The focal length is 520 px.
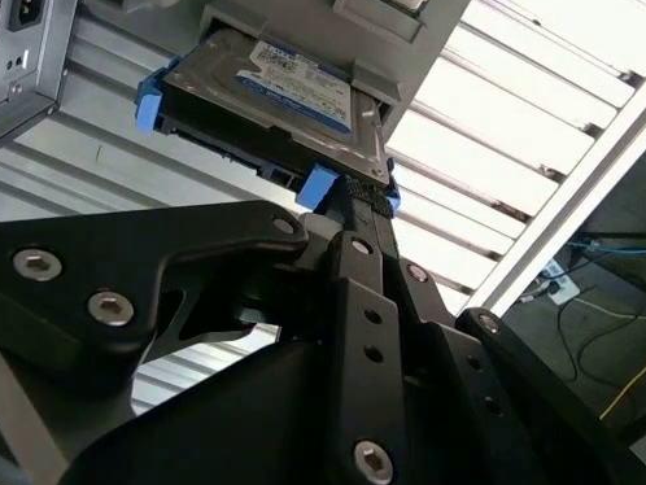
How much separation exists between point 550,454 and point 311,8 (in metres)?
0.293

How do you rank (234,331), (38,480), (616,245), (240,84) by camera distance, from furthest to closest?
(616,245)
(240,84)
(234,331)
(38,480)

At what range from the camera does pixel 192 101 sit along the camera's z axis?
203 mm

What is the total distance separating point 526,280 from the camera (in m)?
0.431

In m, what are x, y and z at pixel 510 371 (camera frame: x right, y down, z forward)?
(0.039, 0.027, 0.106)

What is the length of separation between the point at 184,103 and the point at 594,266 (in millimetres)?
1406

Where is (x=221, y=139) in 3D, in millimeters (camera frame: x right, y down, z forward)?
(-42, -42, 211)

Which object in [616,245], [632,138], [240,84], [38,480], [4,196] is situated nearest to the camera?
[38,480]

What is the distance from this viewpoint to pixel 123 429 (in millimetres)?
62

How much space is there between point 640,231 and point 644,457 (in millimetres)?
861

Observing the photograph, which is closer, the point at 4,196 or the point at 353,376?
the point at 353,376

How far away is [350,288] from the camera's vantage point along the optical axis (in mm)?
99

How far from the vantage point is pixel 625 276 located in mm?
1377

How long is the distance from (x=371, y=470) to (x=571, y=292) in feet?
5.043

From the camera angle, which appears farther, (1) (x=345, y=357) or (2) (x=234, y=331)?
(2) (x=234, y=331)

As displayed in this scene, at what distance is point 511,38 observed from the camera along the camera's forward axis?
13.05 inches

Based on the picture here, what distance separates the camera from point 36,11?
0.302 m

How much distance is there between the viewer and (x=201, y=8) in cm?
32.4

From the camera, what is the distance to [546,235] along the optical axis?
40.9 centimetres

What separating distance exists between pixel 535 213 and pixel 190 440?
0.382 meters

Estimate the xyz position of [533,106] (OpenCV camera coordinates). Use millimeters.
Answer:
(146, -94, 355)

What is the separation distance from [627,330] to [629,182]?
493mm

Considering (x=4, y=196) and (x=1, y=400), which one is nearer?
(x=1, y=400)
